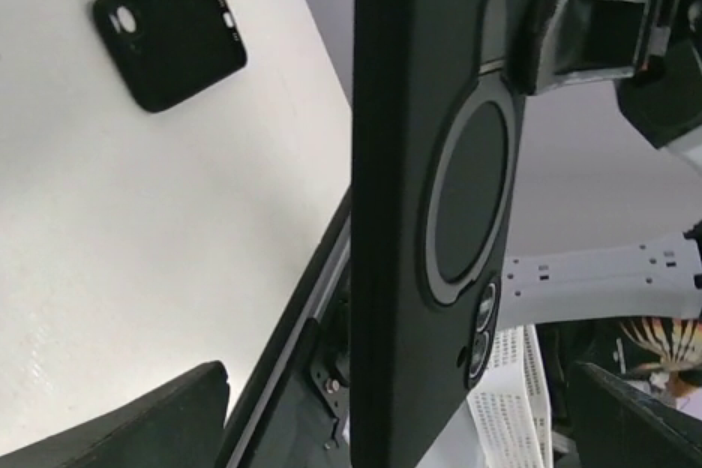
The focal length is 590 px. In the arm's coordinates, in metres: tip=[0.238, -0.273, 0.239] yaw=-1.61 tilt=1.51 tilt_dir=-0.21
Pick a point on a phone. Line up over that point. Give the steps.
Phone: at (170, 33)
Spot straight below the gripper: (395, 374)
Offset right in the picture ≈ 0.065 m, after correcting for the viewing angle (in raw pixels, the point is left of the landing spot)
Offset up in the picture ≈ 0.316 m
Picture right, in the arm's axes = (cos(yaw), sin(yaw)) = (cos(-1.61), sin(-1.61)) = (-0.039, -0.999)
Picture up, in the arm's axes = (-sin(yaw), cos(yaw)) = (0.999, -0.039)
Move = offset right × picture right + offset up × picture up = 0.065 × (-0.039, -0.999) + 0.316 × (0.999, -0.039) = (0.313, -0.077) m
Goal = tip + move = (0.238, -0.273) + (0.313, -0.077) = (0.551, -0.350) m
Length of the move = √(0.313² + (-0.077)²) = 0.322 m
Lined up already (within 0.02 m)? 0.322 ≥ 0.02, so no
